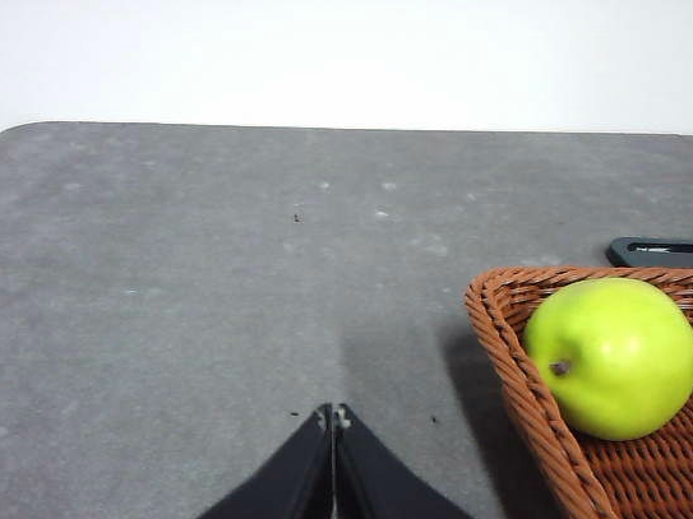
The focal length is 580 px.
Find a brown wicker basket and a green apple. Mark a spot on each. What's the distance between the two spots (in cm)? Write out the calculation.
Brown wicker basket: at (514, 370), depth ≈ 24.0 cm
Green apple: at (610, 356), depth ≈ 23.9 cm
Gap in the image plane ≈ 3.9 cm
Depth gap = 24.0 − 23.9 = 0.1 cm
Distance = √(gap in the image plane² + depth gap²) = √(3.9² + 0.1²) = 3.9 cm
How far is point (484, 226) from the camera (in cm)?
51.7
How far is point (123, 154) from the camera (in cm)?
63.6
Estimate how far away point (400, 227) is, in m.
0.51
